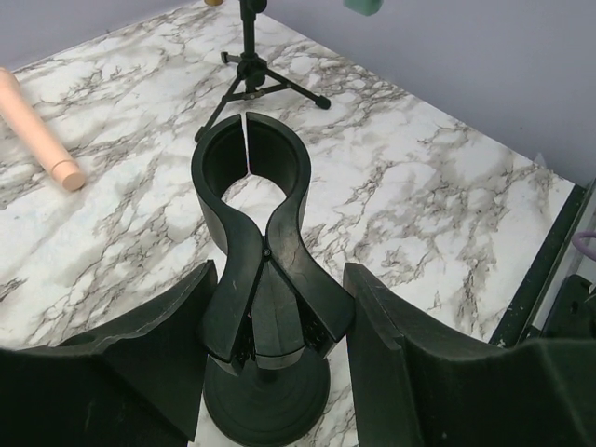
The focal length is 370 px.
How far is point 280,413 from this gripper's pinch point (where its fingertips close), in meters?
0.200

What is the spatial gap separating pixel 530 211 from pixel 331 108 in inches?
11.90

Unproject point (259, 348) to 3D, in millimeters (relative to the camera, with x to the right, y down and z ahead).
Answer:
(-13, 37, 112)

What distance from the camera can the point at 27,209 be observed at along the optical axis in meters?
0.396

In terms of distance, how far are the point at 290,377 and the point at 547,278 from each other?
0.310m

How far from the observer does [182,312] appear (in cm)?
10.0

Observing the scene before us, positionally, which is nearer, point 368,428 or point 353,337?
point 368,428

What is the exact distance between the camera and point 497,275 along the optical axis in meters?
0.404

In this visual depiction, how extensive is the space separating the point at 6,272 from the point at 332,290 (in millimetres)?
380

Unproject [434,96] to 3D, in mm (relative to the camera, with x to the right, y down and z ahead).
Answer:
(218, -215, 591)

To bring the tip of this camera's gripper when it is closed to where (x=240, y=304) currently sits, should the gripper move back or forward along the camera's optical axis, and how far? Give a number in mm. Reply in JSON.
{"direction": "back", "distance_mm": 34}

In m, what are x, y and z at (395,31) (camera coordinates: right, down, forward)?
(0.150, -0.311, 0.572)

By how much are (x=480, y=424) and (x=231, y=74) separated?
59.5cm

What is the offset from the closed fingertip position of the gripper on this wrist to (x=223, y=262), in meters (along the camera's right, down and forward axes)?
(-0.074, 0.017, 0.232)

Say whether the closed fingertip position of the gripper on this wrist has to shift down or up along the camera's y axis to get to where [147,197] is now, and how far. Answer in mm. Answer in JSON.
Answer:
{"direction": "up", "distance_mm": 53}

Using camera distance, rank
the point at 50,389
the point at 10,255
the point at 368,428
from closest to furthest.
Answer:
the point at 50,389 < the point at 368,428 < the point at 10,255

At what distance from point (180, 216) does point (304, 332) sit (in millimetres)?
323

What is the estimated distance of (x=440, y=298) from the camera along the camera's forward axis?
1.249ft

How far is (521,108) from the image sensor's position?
523mm

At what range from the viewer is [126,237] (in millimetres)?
387

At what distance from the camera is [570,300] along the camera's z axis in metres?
0.384

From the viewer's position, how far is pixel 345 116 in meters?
0.530

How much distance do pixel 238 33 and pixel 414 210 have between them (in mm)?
448

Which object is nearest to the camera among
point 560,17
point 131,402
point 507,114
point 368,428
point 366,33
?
point 131,402

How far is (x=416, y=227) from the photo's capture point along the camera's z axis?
1.410ft

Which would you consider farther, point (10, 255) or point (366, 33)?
point (366, 33)

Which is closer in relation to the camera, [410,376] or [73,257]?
[410,376]
